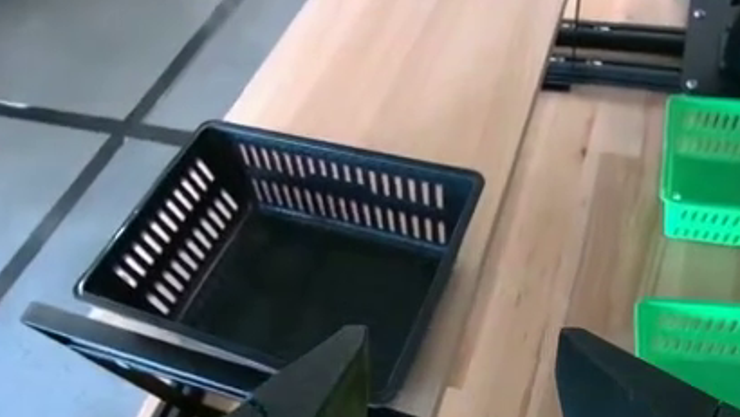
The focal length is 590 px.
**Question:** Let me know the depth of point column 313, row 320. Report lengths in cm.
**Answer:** Its depth is about 28.6 centimetres.

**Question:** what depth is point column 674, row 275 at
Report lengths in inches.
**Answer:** About 16.5 inches from the camera.

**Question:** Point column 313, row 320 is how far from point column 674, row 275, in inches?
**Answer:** About 11.3 inches apart.

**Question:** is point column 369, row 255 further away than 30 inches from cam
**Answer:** No

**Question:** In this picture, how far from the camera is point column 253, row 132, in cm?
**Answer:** Estimated at 30.7 centimetres.

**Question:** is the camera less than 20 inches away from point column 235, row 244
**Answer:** Yes

